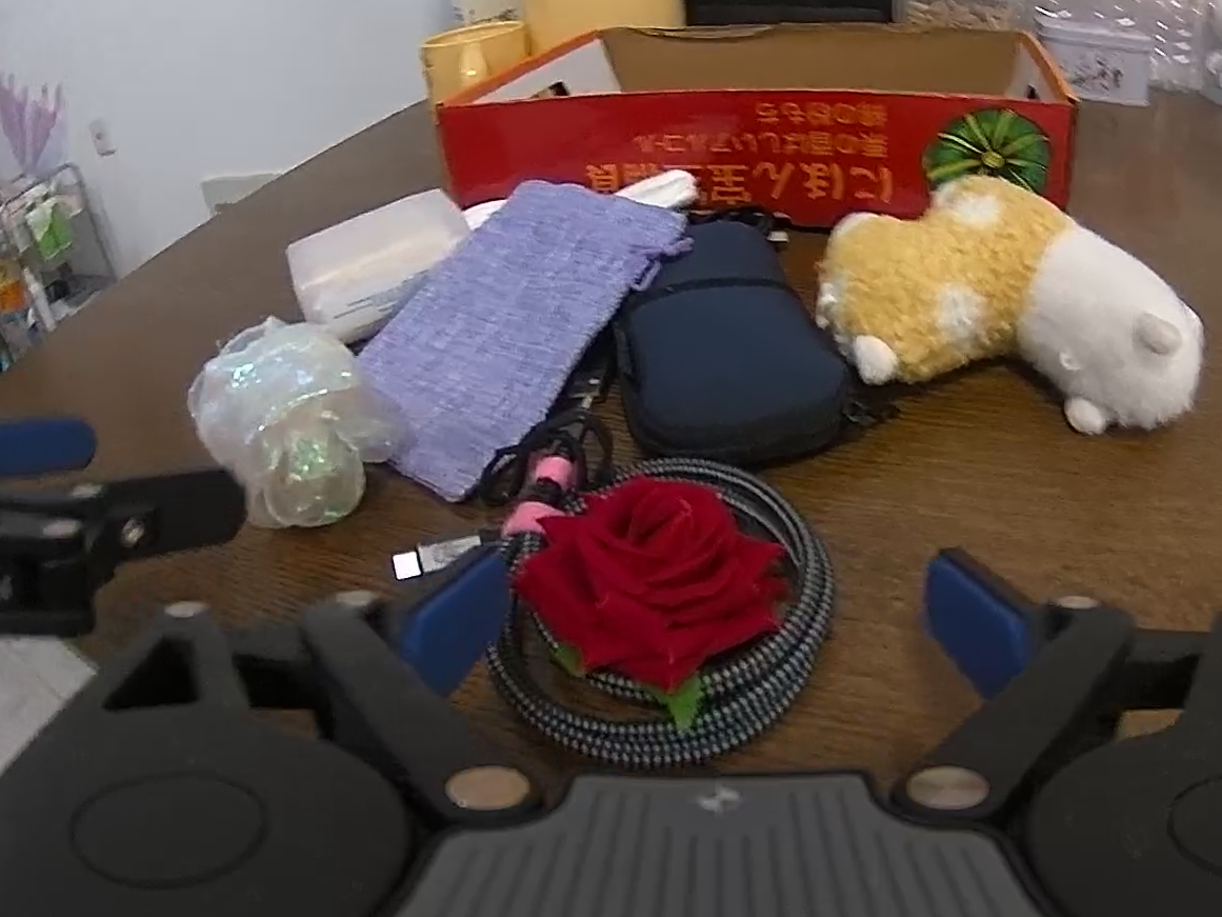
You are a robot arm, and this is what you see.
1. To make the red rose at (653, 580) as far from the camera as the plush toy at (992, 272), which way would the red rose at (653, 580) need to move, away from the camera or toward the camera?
away from the camera
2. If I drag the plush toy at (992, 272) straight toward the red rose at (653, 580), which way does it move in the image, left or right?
left
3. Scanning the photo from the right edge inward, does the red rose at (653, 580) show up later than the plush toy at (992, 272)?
yes
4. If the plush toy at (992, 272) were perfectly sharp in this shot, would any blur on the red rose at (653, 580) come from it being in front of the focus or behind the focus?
in front of the focus
